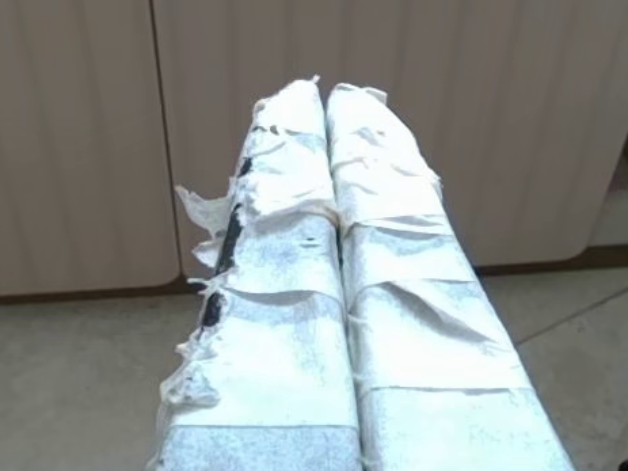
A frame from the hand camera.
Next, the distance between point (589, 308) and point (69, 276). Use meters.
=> 0.546 m
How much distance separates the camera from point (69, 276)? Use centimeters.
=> 88.1 cm
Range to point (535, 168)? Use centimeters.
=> 84.9 cm
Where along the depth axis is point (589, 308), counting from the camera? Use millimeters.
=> 979 mm
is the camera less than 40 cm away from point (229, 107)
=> no
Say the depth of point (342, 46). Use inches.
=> 28.1 in
